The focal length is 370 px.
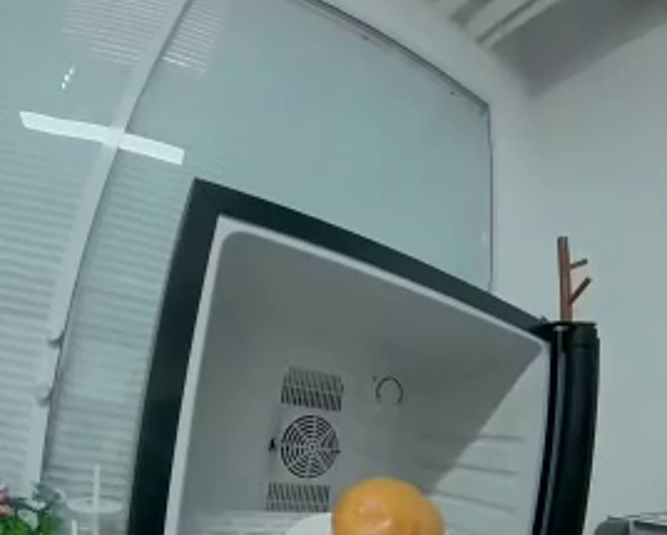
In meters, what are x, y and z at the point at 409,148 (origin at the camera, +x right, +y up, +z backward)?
(0.218, 0.352, -1.139)

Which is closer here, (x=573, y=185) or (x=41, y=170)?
(x=41, y=170)

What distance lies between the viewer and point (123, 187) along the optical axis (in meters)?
0.704

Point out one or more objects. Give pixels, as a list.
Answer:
- food (387, 528)

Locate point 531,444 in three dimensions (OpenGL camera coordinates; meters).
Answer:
(0.220, -0.176, -0.352)

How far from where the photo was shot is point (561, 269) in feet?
3.302

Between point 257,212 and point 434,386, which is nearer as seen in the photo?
point 257,212

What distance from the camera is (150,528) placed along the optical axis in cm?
16.0

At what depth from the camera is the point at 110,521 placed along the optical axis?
0.434m

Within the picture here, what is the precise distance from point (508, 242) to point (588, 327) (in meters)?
0.916

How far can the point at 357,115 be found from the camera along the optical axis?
1076 millimetres

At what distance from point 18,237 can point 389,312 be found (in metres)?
0.669

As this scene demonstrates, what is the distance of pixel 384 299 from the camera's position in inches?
13.08

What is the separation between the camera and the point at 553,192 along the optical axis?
53.03 inches

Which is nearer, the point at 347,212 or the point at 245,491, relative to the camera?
the point at 245,491

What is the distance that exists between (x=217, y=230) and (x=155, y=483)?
0.163 meters

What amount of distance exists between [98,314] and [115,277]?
0.077 meters

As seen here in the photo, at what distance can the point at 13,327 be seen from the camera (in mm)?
526
